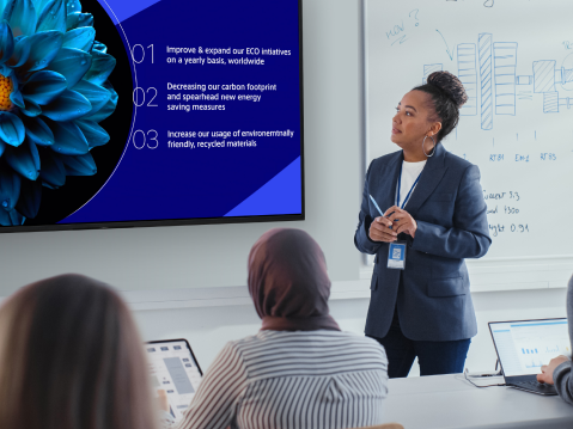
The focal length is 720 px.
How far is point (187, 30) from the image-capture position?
3106 mm

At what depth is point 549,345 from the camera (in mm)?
2276

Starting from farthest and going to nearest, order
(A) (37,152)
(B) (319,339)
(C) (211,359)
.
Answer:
(C) (211,359)
(A) (37,152)
(B) (319,339)

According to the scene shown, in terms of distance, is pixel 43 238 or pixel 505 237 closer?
pixel 43 238

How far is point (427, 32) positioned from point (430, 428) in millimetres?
2420

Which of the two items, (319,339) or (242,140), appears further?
(242,140)

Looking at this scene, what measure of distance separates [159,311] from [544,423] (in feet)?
6.04

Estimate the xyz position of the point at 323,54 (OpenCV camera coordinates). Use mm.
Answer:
(173, -749, 3383)

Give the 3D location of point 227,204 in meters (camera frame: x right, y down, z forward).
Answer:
(-0.26, -0.04, 3.20)

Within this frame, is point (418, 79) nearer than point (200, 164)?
No

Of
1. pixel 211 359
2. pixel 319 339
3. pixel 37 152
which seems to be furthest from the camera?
pixel 211 359

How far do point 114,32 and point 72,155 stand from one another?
0.54 metres

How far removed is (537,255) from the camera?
398 cm

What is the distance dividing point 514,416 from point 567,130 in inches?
96.8

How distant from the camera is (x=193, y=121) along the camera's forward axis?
123 inches

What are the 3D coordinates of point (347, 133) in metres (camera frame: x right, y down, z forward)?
(0.29, -0.38, 3.43)

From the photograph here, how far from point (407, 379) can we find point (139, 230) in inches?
54.3

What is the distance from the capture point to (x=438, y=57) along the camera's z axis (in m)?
3.77

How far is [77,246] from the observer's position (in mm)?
3086

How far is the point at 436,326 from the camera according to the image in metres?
2.83

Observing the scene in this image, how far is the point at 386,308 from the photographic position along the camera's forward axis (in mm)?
2899

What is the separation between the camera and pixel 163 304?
10.7 ft

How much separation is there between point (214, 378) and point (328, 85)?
2.09 meters
